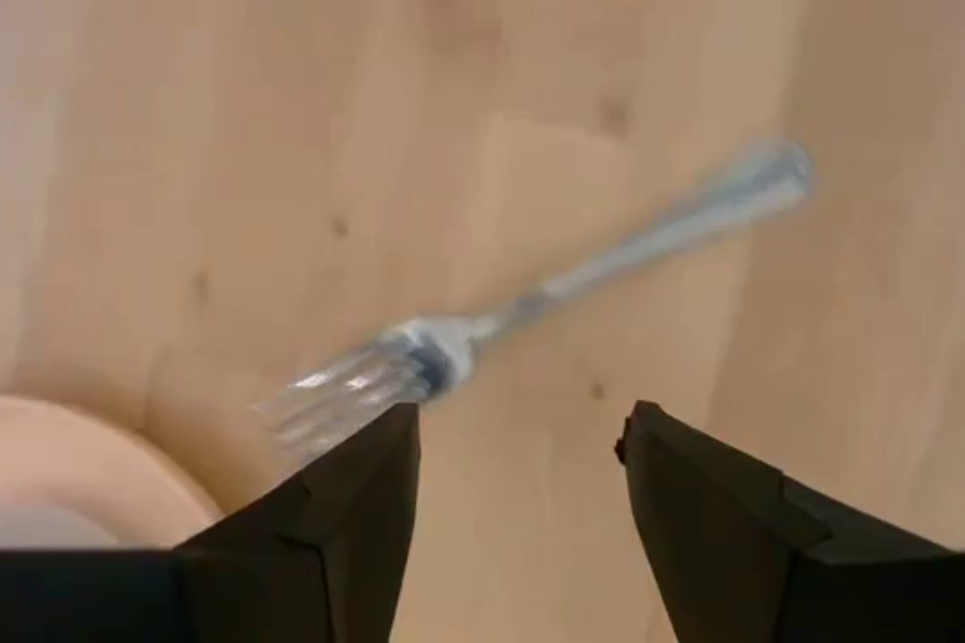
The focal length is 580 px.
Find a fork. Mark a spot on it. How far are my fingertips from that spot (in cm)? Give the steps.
Where the fingertips would meet: pixel (531, 429), depth ~ 11.0 cm
Fork: pixel (415, 363), depth ~ 19.1 cm
Forward = object depth - fingertip depth = 19.1 - 11.0 = 8.1 cm
Right of the fingertips ~ -3.1 cm
Down from the fingertips ~ -0.7 cm
Distance = sqrt(forward**2 + right**2 + down**2) = sqrt(8.1**2 + (-3.1)**2 + (-0.7)**2) = 8.7 cm
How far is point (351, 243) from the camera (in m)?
0.192
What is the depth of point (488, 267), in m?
0.191
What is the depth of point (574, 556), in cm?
19.2
